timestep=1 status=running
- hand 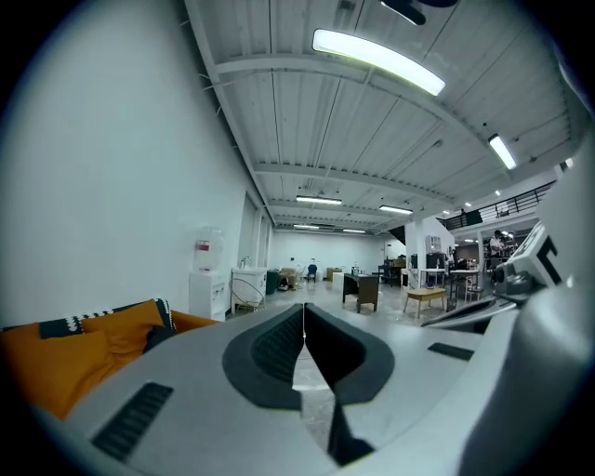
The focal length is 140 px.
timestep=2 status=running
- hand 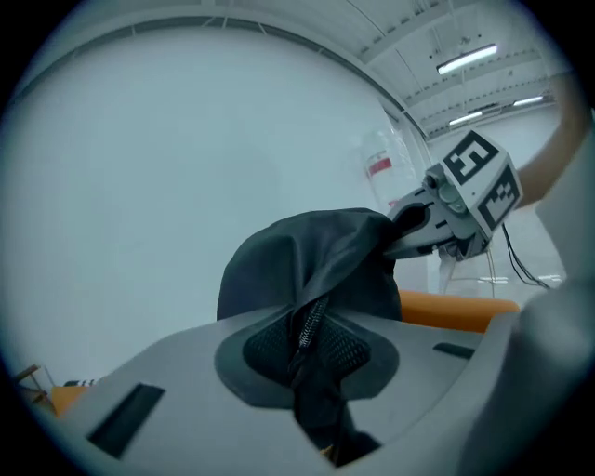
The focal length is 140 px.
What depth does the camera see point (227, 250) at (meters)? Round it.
Roughly 0.4 metres.

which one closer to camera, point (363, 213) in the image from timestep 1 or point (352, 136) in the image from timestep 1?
Point (352, 136) in the image from timestep 1.

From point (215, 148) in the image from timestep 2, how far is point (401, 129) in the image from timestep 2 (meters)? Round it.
Roughly 3.8 metres.

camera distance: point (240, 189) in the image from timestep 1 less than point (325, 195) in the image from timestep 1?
Yep.

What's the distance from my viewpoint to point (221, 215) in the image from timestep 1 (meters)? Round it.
Roughly 1.9 metres.

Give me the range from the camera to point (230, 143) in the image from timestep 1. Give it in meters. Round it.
Roughly 1.8 metres.

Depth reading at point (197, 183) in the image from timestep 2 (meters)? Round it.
Roughly 0.4 metres.

